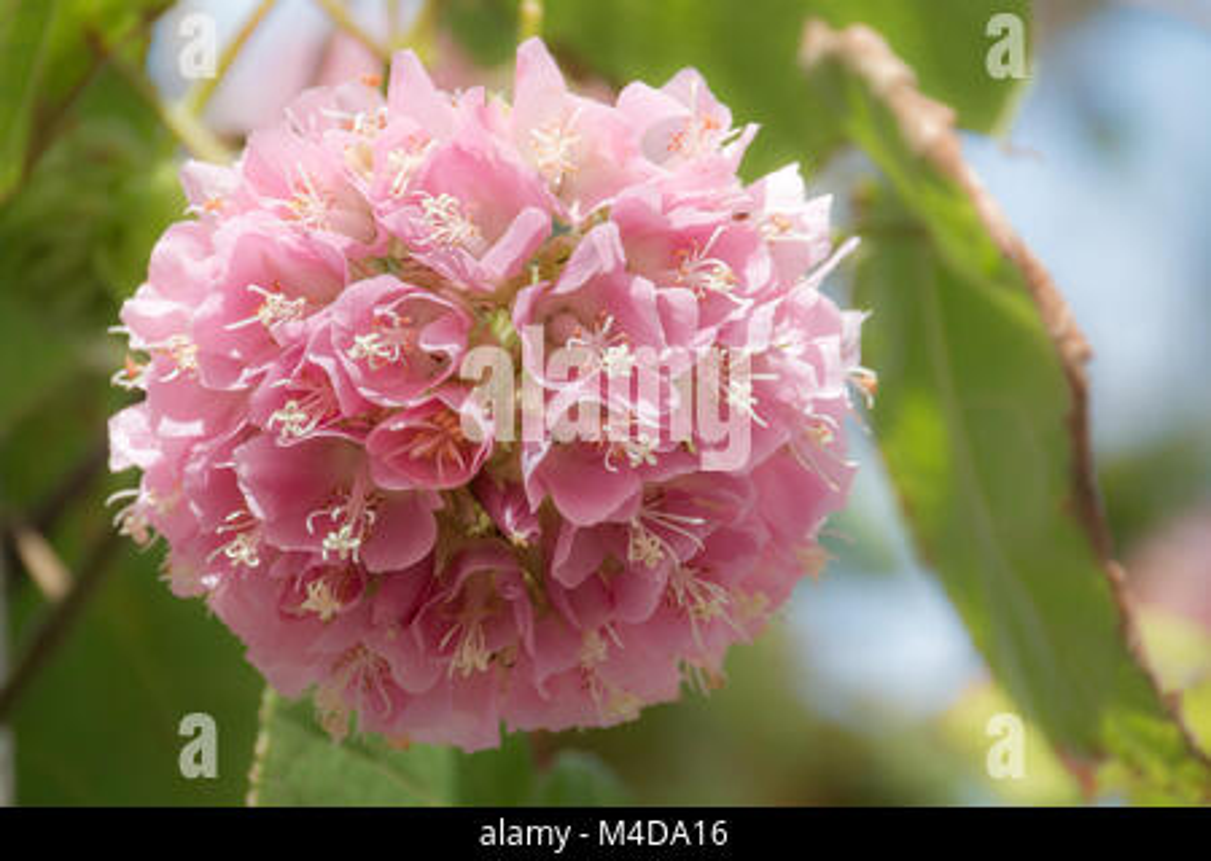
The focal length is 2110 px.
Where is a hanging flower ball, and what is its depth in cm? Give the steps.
Position in the image: (488, 402)
Edge pixels: (111, 445), (854, 353)
Size in the image = √((854 − 111)² + (445 − 353)²) = 749 px
Real size ≈ 11.5 cm
Distance = focal length × real size ÷ size in the image = 2110 × 11.5 ÷ 749 = 32.4 cm
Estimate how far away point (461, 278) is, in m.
0.317
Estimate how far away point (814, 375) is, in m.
0.327
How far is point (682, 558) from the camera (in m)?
0.322
